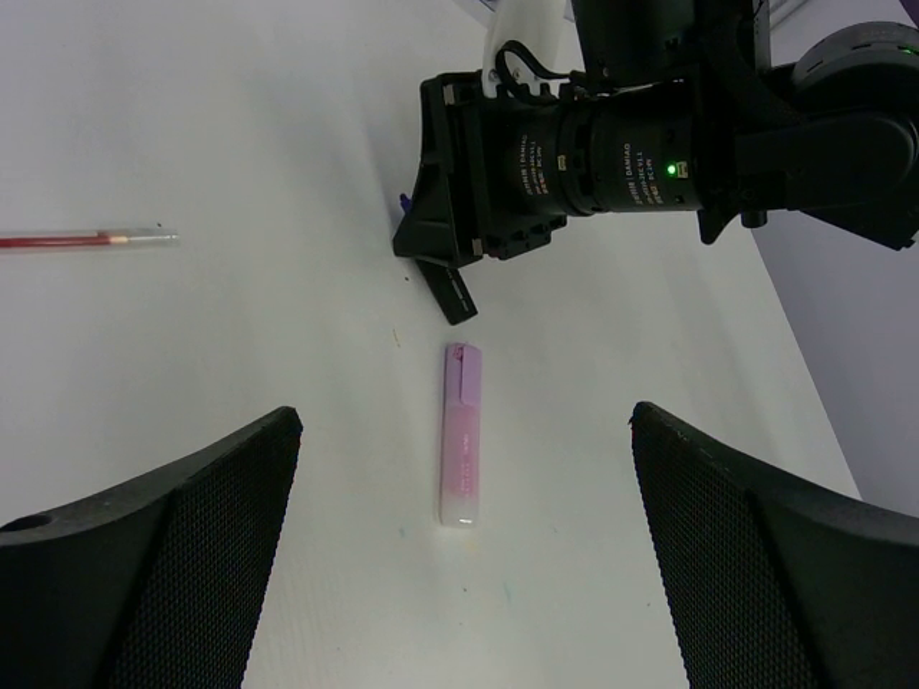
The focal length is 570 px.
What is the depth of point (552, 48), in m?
0.319
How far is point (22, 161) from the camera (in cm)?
27.1
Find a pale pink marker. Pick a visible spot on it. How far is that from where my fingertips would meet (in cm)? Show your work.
Where the fingertips would meet: at (461, 417), depth ≈ 14.9 cm
Pale pink marker: at (464, 359), depth ≈ 36.7 cm
Forward = object depth − fingertip depth = 36.7 − 14.9 = 21.8 cm
Right of the fingertips ≈ 0.0 cm
Down from the fingertips ≈ -1.0 cm
Distance = √(forward² + right² + down²) = √(21.8² + 0.0² + (-1.0)²) = 21.8 cm
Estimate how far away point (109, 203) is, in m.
0.287
